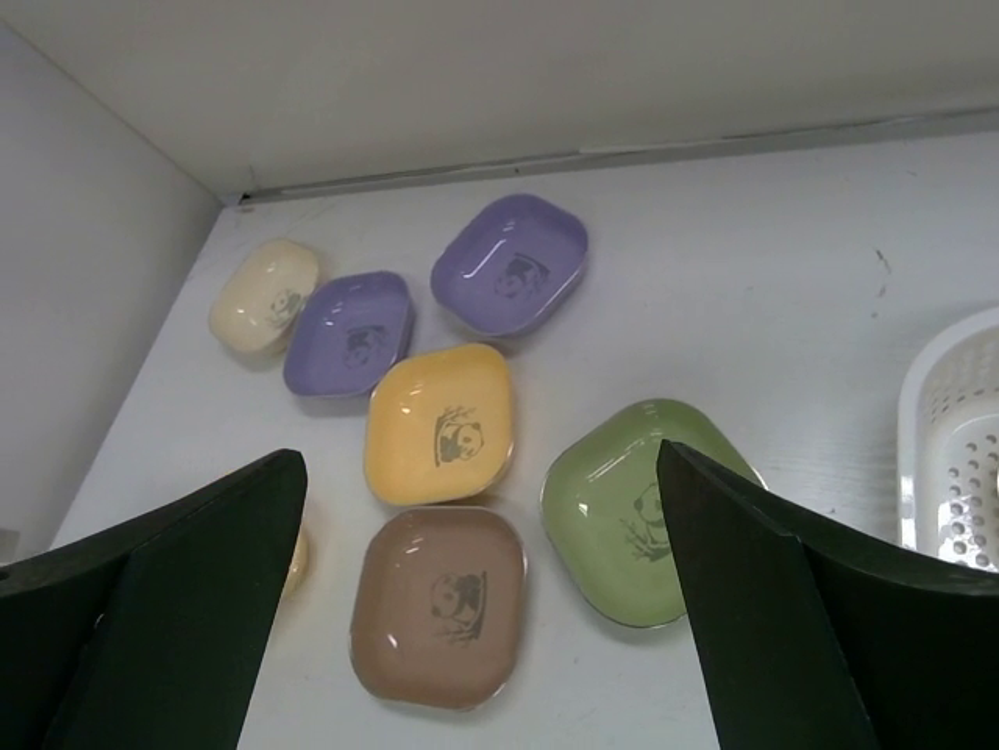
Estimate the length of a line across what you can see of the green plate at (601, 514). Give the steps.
Real size ≈ 15.4 cm
Opposite edges: (585, 597), (691, 408)
Size in pixels = √((691 - 585)² + (597 - 408)²) = 217 px
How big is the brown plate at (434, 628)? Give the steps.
Real size ≈ 14.3 cm
Opposite edges: (426, 705), (450, 508)
Size in pixels = √((450 - 426)² + (705 - 508)²) = 198 px
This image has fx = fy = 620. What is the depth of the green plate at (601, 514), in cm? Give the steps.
Distance from the camera = focal length × real size / size in pixels = 620 × 15.4 / 217 = 44.0 cm
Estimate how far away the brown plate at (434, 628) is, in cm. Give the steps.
Distance from the camera = focal length × real size / size in pixels = 620 × 14.3 / 198 = 44.8 cm
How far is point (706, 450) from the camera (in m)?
0.443
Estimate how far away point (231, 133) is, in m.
0.786
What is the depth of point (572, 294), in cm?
57.1
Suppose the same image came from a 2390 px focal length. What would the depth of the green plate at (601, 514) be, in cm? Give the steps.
Distance from the camera = focal length × real size / size in pixels = 2390 × 15.4 / 217 = 169.6 cm
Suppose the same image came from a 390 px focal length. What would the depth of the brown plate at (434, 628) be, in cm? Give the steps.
Distance from the camera = focal length × real size / size in pixels = 390 × 14.3 / 198 = 28.2 cm
